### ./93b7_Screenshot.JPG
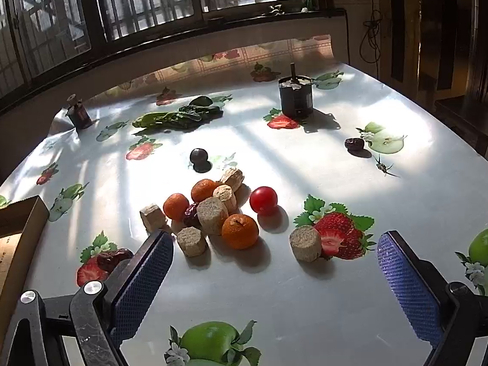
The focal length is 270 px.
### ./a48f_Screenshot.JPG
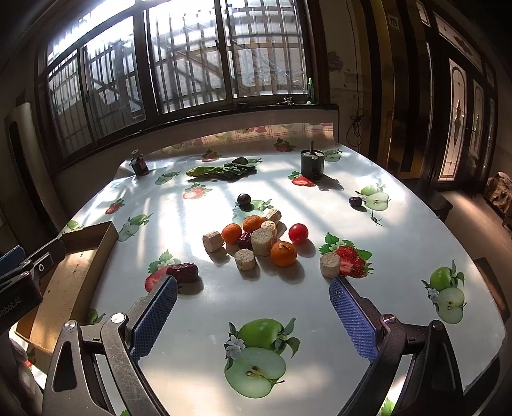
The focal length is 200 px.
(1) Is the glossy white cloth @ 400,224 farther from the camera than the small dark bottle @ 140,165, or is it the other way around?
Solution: small dark bottle
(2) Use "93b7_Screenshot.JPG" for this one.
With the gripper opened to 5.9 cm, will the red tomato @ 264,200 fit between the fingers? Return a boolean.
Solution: true
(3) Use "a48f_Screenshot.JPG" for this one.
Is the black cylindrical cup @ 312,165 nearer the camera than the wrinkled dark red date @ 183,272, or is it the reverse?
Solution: wrinkled dark red date
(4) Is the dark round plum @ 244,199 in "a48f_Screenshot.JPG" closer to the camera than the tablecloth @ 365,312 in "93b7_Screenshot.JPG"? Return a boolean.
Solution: false
